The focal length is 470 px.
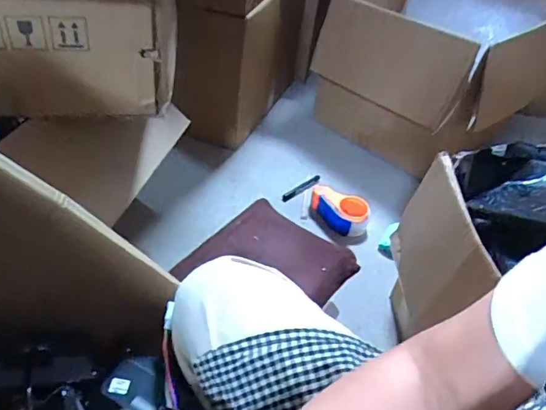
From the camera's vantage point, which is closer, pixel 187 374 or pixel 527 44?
pixel 187 374

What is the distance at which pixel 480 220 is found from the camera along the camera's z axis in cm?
69.3

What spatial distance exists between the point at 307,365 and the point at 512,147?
584 mm

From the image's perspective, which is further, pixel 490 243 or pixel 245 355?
pixel 490 243

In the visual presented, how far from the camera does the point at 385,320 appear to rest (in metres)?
1.037

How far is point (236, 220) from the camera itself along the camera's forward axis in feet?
2.990

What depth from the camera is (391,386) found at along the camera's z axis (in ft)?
1.063

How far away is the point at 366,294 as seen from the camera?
3.491 ft

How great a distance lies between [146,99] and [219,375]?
495mm

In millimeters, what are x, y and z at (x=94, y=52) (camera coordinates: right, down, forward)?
(-273, -233, 703)

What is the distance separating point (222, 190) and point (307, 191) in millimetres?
248

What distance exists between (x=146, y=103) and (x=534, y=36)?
3.802ft

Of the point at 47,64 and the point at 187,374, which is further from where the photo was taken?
the point at 47,64

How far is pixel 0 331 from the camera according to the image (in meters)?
0.555

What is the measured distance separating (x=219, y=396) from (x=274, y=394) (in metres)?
0.061

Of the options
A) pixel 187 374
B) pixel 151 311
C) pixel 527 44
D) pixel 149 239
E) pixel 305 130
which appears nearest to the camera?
pixel 187 374

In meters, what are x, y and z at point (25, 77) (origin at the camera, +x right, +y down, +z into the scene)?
(-0.383, -0.197, 0.705)

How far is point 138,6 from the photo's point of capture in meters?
0.677

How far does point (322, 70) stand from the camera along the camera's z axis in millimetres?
1710

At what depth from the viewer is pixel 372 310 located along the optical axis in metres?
1.042

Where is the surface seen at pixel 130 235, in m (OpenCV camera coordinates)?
(-0.350, 0.076, 1.132)

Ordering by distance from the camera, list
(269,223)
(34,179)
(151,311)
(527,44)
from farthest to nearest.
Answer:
1. (527,44)
2. (269,223)
3. (151,311)
4. (34,179)

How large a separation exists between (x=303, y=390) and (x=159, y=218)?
0.843 meters
